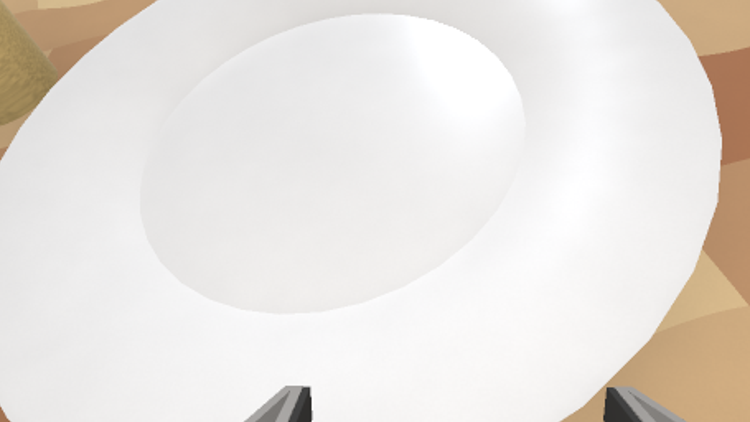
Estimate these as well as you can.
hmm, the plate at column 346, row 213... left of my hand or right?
left
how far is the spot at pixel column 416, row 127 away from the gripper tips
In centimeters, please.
10.6 centimeters
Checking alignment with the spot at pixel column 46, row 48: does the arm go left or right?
left
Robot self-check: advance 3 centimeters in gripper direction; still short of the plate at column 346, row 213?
yes
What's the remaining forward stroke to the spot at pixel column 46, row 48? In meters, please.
0.181 meters
